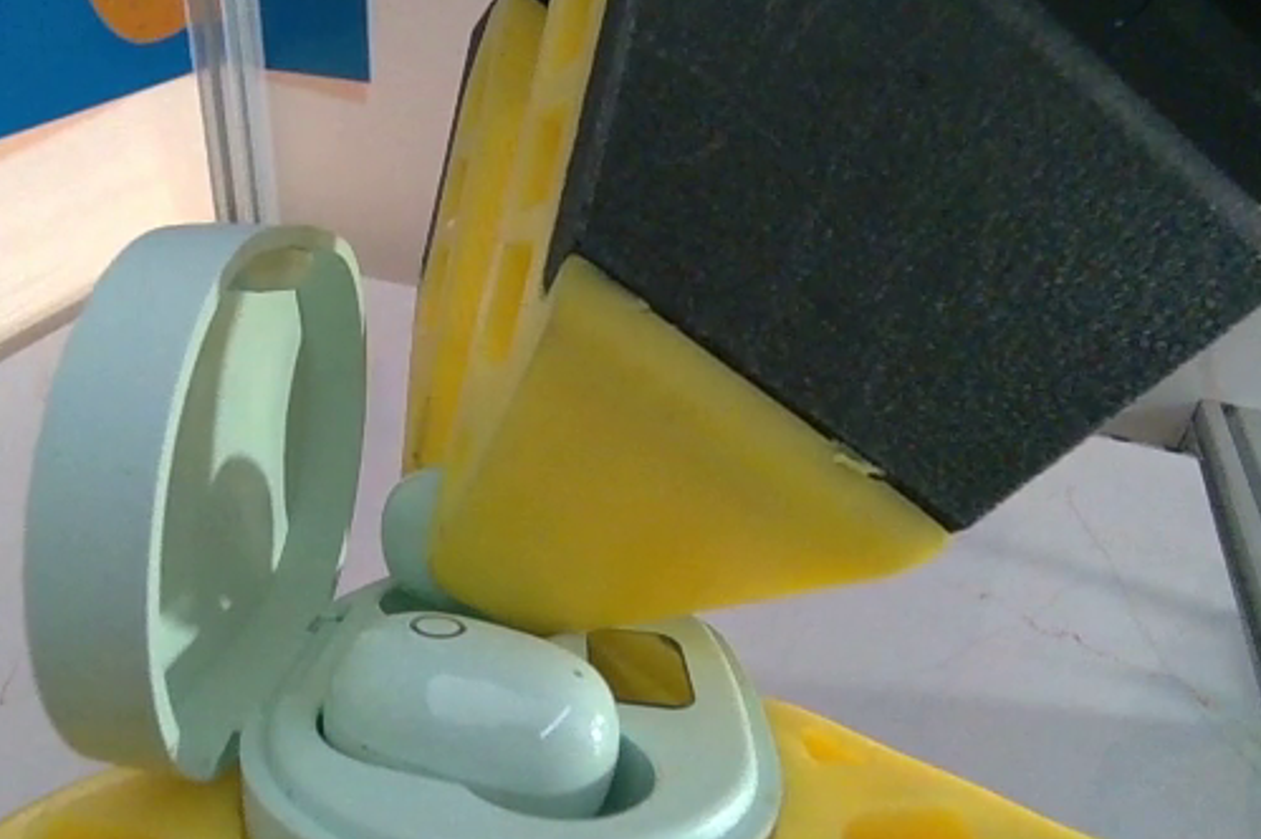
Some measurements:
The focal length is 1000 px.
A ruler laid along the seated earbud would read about 2.0 cm.
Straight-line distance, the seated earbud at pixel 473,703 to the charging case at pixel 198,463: 3.3 cm.
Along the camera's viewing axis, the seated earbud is 6.5 cm out.
